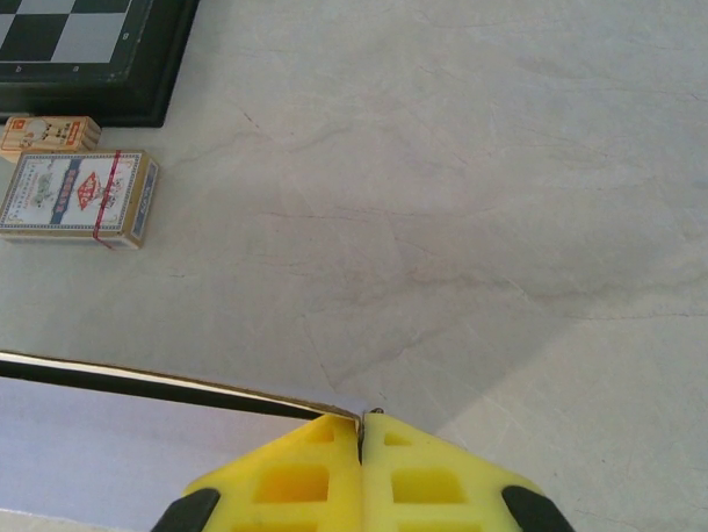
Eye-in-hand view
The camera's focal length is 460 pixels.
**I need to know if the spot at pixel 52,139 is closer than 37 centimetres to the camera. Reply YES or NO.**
YES

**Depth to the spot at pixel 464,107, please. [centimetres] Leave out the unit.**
28.7

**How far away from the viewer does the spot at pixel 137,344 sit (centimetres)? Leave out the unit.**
25.5

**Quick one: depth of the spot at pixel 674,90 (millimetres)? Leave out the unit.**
275

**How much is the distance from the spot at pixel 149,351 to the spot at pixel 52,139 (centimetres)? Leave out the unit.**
15.9

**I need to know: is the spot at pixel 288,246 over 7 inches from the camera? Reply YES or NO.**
YES

